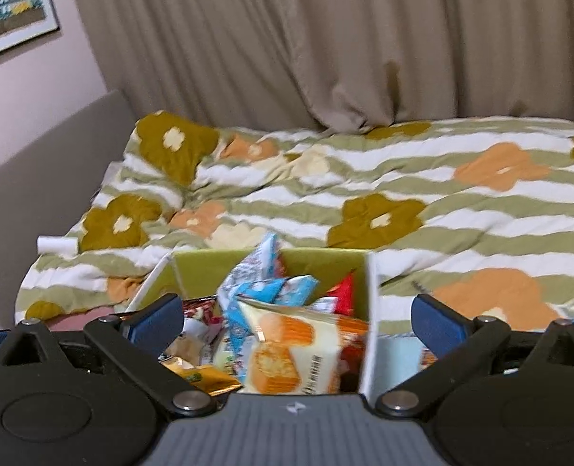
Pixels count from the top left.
Looking at the surface at (535, 293) and the grey headboard at pixel (26, 206), what sits nearer the lens is the surface at (535, 293).
As for the surface at (200, 100) and the surface at (139, 252), the farther away is the surface at (200, 100).
Seen from the camera, the surface at (247, 3) lies at a depth of 43.8 inches.
Between the grey headboard at pixel (26, 206) and the surface at (247, 3), the distance is 42.4 inches.
The distance separating the surface at (227, 115) and the surface at (139, 252) is roughly 33.4 inches.
The range from the camera to the surface at (50, 66) is 44.4 inches.
Relative to the camera, the surface at (243, 105) sits at a depth of 57.3 inches.
The depth at the surface at (227, 115) is 58.7 inches.
